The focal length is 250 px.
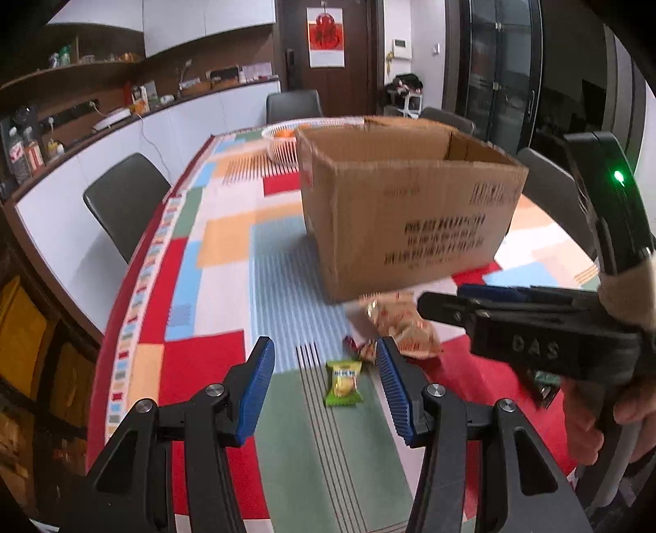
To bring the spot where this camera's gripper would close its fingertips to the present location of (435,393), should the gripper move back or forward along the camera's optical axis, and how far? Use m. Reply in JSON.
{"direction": "back", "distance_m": 0.059}

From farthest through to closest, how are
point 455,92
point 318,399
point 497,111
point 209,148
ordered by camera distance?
point 455,92 > point 497,111 > point 209,148 > point 318,399

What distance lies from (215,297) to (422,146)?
341mm

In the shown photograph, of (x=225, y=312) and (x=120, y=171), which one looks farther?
(x=120, y=171)

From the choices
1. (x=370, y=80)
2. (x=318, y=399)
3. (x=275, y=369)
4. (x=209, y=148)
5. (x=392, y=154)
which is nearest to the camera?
(x=318, y=399)

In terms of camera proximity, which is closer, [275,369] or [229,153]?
[275,369]

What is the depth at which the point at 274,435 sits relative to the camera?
0.578ft

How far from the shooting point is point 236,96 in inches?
56.58

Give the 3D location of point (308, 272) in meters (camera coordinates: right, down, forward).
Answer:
(-0.020, -0.007, 0.306)

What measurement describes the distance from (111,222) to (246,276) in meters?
0.601

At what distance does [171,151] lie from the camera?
140.3 cm

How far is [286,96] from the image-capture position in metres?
1.389

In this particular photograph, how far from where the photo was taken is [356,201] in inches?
7.10

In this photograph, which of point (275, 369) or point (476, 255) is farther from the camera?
point (476, 255)

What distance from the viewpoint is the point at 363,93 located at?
200.6 cm

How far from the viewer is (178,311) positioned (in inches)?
10.54

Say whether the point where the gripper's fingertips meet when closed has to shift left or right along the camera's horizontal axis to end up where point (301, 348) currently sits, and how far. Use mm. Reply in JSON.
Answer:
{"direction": "left", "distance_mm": 22}

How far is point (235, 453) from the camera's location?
0.533 feet

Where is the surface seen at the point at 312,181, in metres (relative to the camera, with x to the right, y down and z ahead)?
(-0.012, -0.088, 0.215)

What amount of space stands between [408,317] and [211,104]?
6.686ft

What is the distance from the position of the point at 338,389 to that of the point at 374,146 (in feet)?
0.925

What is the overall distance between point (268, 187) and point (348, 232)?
341mm

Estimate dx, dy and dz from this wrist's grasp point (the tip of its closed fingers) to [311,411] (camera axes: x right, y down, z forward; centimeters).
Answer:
(-1.1, 7.7, 6.1)

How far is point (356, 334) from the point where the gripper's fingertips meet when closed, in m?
0.119

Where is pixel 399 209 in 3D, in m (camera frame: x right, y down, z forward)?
(0.061, -0.057, 0.195)

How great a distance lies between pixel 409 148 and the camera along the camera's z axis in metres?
0.299

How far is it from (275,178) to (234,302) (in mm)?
337
